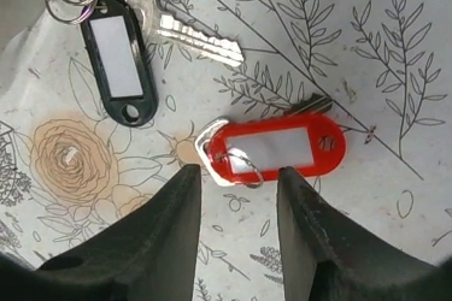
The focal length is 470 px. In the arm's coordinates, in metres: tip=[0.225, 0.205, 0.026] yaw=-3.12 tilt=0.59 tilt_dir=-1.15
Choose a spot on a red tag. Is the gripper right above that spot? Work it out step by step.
Red tag: pixel (277, 151)
Where the gripper would land: (254, 150)
Error right in the image ≈ 0.008 m
Error up in the image ≈ 0.001 m
Image right, in the arm's axes = (cos(yaw), sin(yaw)) = (cos(-3.12), sin(-3.12)) = (-1.000, -0.022)
Image up, in the arm's axes = (-sin(yaw), cos(yaw)) = (0.022, -1.000)
Move = error right * image right + error up * image up = 0.008 * (-1.000, -0.022) + 0.001 * (0.022, -1.000) = (-0.008, -0.001) m
Target = tip + move = (0.225, 0.205) + (-0.008, -0.001) = (0.217, 0.204) m
Length of the move = sqrt((-0.008)^2 + (-0.001)^2) = 0.008 m
Lined up (within 0.02 m)? 0.008 < 0.02, so yes
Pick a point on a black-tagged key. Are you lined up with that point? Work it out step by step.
Black-tagged key: pixel (118, 57)
Where the gripper would land: (254, 150)
Error right in the image ≈ -0.049 m
Error up in the image ≈ 0.032 m
Image right, in the arm's axes = (cos(yaw), sin(yaw)) = (cos(-3.12), sin(-3.12)) = (-1.000, -0.022)
Image up, in the arm's axes = (-sin(yaw), cos(yaw)) = (0.022, -1.000)
Move = error right * image right + error up * image up = -0.049 * (-1.000, -0.022) + 0.032 * (0.022, -1.000) = (0.050, -0.031) m
Target = tip + move = (0.225, 0.205) + (0.050, -0.031) = (0.275, 0.174) m
Length of the move = sqrt(0.050^2 + (-0.031)^2) = 0.059 m
Lined up (within 0.02 m)? 0.059 >= 0.02, so no
